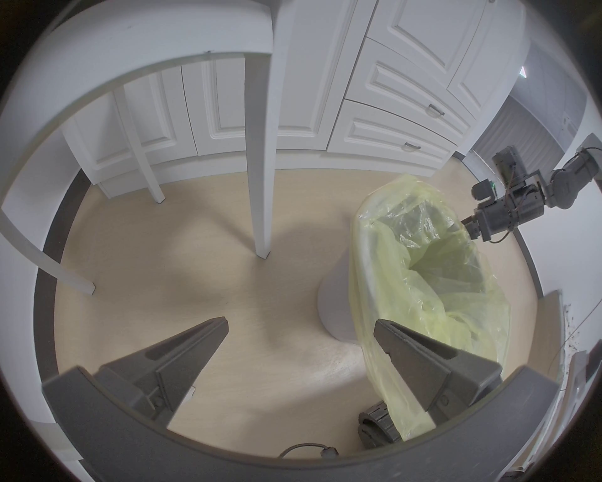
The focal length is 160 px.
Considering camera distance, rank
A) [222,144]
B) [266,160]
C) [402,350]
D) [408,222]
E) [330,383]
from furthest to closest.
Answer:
[222,144]
[330,383]
[408,222]
[266,160]
[402,350]

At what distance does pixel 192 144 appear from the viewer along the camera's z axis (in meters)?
0.352

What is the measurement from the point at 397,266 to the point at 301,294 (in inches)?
9.69

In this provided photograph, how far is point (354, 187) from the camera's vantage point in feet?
1.871

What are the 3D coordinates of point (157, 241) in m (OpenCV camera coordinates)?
(-0.367, 0.000, 0.335)

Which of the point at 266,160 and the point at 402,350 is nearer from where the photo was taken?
the point at 402,350

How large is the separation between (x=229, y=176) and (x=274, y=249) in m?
0.306

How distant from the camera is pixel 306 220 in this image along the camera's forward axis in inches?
17.78

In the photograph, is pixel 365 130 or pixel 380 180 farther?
pixel 380 180

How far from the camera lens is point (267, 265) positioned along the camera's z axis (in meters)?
0.364

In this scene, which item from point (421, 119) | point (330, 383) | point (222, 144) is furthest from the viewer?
point (421, 119)

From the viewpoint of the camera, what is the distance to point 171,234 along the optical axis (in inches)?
13.88

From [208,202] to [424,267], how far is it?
0.531 m

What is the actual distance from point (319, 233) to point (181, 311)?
1.231ft

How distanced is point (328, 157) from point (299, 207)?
24.0cm

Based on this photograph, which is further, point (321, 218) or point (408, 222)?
point (321, 218)

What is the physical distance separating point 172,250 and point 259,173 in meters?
0.325

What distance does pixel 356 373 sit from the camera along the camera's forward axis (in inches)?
10.78

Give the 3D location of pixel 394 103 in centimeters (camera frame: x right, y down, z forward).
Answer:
(29.9, -44.0, 37.2)

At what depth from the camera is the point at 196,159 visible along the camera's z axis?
40.4 cm

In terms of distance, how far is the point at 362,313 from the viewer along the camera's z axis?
5.04 inches

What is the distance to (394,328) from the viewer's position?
74mm

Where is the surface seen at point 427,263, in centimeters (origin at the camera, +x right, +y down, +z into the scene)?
(21.3, 3.7, 22.9)
